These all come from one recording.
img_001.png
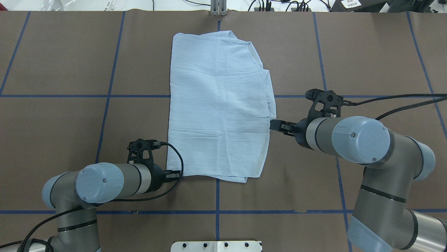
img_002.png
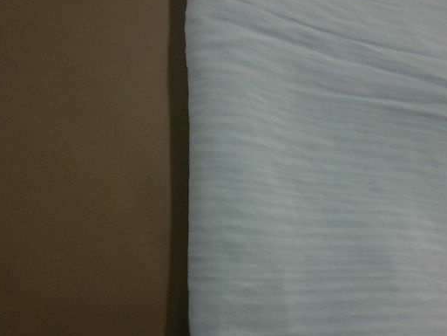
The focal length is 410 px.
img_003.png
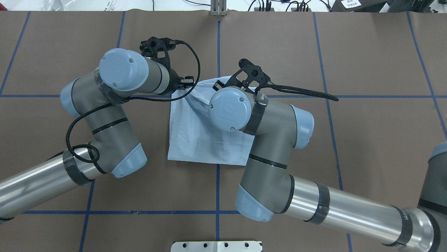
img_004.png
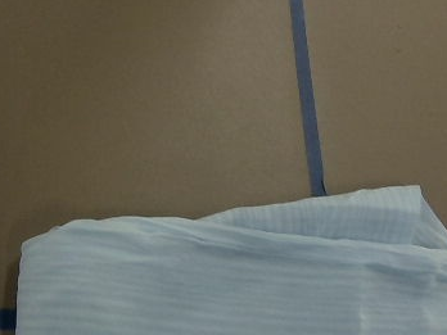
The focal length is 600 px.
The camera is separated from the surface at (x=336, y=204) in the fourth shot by 35.4 cm.
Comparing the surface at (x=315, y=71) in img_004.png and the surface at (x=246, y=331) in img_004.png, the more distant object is the surface at (x=315, y=71) in img_004.png.
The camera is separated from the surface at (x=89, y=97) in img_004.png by 34.2 cm.
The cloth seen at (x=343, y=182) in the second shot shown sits 18.0 cm from the camera.
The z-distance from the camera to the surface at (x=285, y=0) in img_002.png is 18.6 cm.
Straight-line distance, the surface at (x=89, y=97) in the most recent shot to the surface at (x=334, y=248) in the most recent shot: 16.4 cm.
